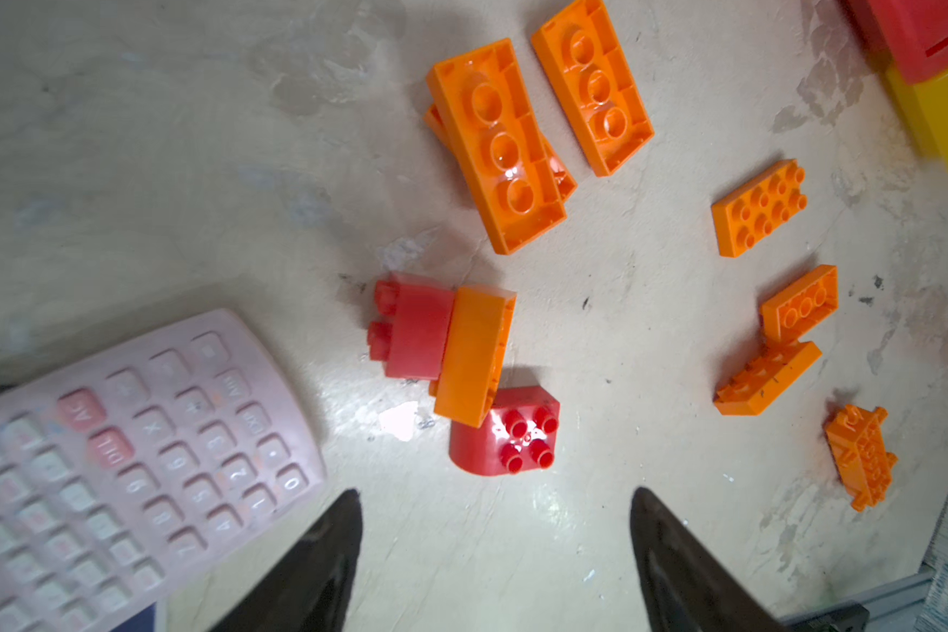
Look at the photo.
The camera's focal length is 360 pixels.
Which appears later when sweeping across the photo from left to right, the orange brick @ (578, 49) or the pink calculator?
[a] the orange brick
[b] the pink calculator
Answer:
a
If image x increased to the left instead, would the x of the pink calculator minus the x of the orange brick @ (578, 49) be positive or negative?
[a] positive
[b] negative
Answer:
a
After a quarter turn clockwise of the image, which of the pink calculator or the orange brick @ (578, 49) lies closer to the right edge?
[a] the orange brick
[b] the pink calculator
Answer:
a
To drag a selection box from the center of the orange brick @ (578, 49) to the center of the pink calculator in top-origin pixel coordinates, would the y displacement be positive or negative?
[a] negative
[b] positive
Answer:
b
